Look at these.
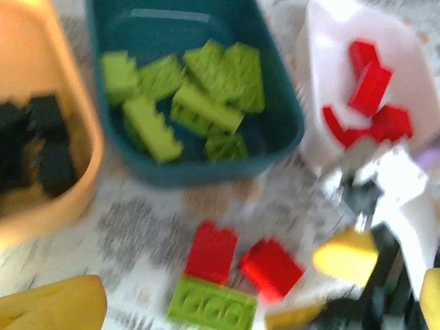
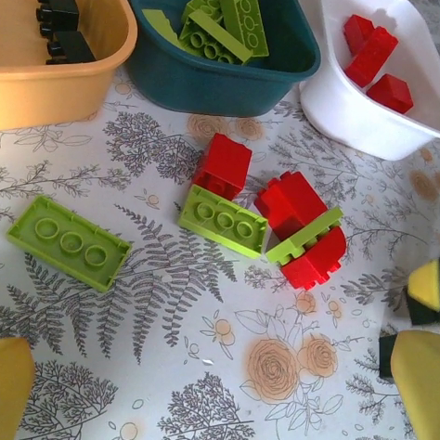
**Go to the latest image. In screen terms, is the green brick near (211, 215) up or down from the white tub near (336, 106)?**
down

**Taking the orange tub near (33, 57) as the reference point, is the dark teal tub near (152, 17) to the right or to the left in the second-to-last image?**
right

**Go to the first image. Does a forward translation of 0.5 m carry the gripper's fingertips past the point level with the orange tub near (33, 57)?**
yes

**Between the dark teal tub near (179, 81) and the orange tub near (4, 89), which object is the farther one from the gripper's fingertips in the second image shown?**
the dark teal tub

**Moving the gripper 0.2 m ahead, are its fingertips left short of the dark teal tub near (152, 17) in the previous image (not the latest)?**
yes

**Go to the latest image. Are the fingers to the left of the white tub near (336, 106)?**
yes

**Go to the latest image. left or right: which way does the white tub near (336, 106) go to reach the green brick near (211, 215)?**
left

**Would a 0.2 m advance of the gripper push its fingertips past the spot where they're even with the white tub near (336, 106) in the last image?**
no

